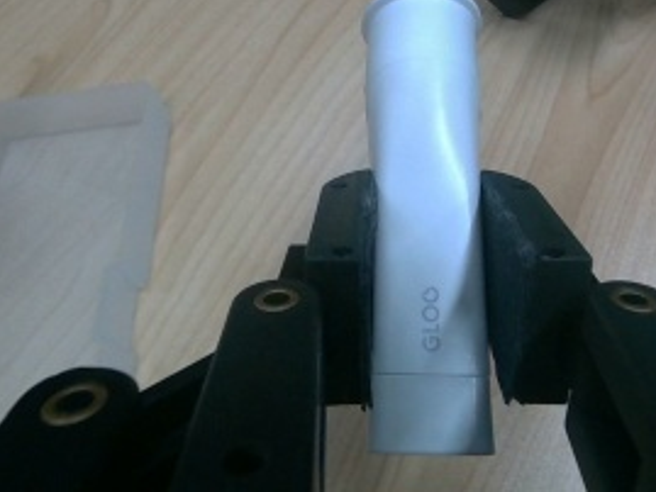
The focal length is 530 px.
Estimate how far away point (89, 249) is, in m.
0.180
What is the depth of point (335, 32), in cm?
22.1
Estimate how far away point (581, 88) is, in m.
0.194
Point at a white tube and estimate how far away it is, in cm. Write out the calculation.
Pixel: (425, 188)
Endpoints: (380, 219), (480, 217)
Size in the image = sqrt((480 - 380)^2 + (219 - 217)^2) = 100 px
Physical size ≈ 1.7 cm
Distance from the camera = focal length * physical size / size in the image = 530 * 1.7 / 100 = 9.0 cm
